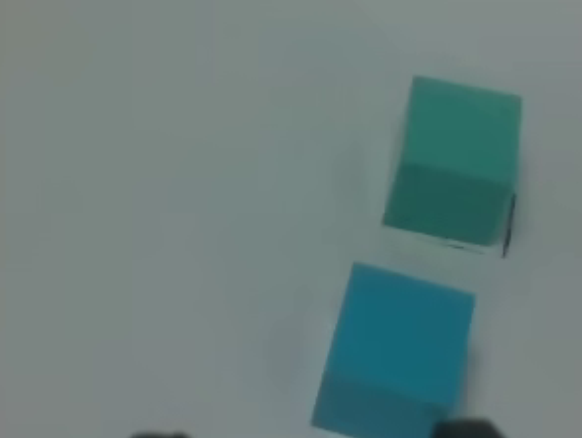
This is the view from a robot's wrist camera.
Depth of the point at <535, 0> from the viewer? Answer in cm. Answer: The distance from the camera to the point at <535, 0> is 51.1 centimeters.
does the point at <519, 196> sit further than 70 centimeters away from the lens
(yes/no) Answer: no
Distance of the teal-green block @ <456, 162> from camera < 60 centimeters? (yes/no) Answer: yes
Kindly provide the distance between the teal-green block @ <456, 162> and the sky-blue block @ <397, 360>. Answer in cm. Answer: The straight-line distance between the teal-green block @ <456, 162> and the sky-blue block @ <397, 360> is 8.3 centimeters.
